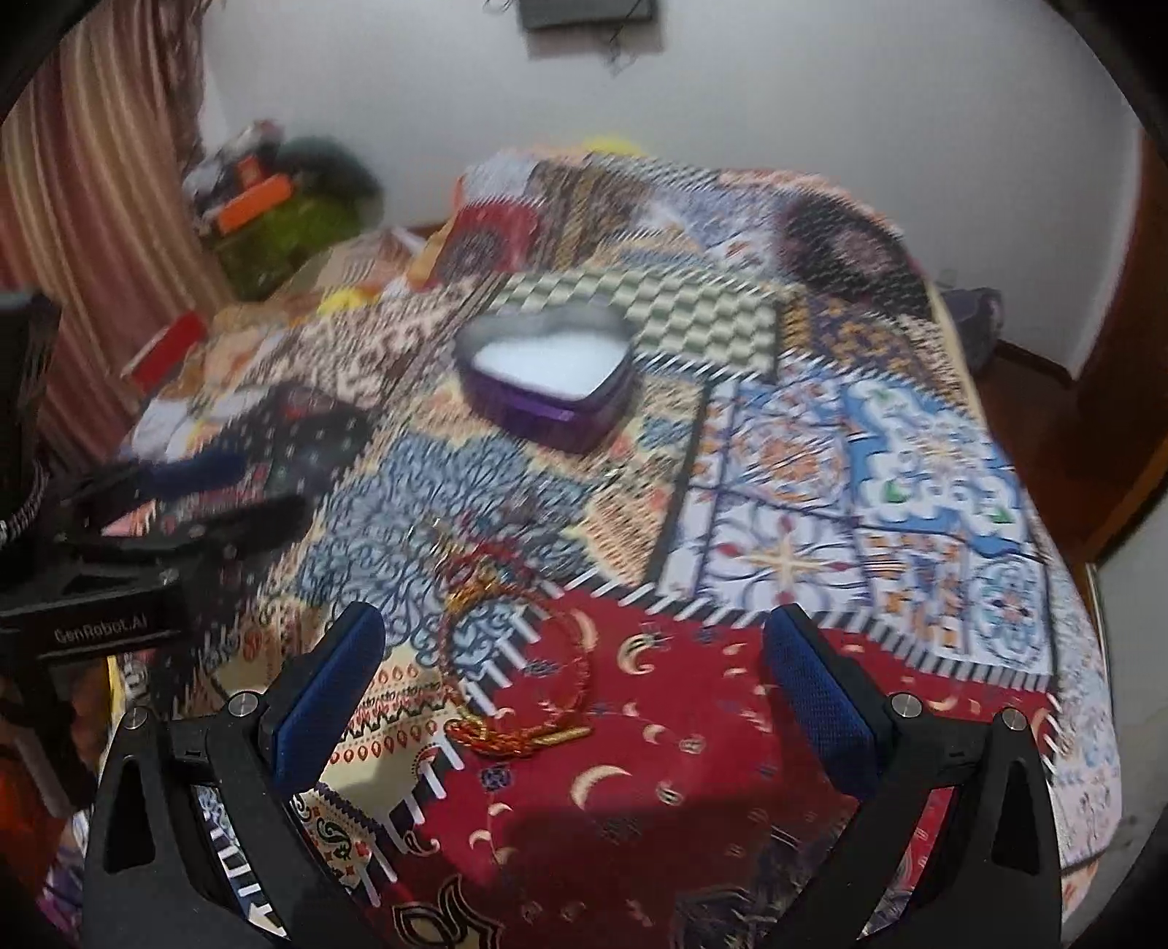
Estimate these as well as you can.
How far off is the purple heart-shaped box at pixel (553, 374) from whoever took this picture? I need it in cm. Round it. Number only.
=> 23
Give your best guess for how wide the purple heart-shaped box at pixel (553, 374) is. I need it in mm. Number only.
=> 89
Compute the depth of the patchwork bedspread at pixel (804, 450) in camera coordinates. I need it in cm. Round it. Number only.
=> 21
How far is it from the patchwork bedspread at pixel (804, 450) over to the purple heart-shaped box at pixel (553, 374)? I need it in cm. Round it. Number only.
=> 14
